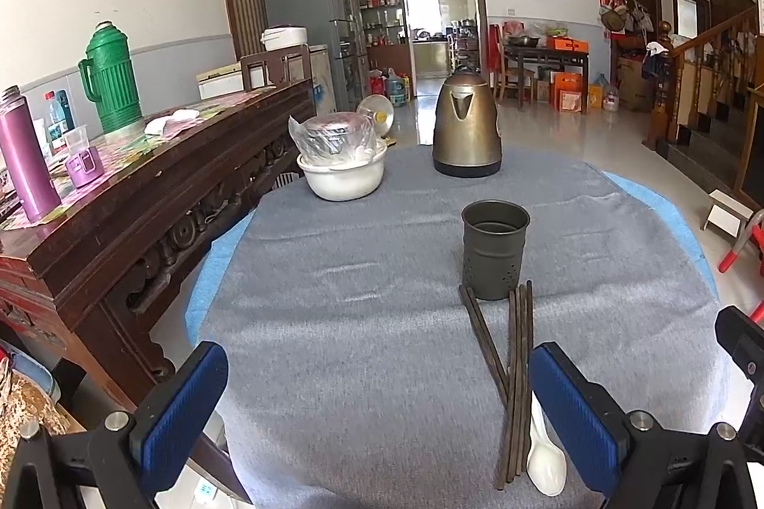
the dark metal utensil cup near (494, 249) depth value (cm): 37.0
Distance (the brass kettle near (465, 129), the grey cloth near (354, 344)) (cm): 48.2
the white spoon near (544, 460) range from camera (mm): 229
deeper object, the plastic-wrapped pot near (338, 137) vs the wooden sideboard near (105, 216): plastic-wrapped pot
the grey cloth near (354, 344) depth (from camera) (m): 0.372
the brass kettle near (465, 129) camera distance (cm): 66.0
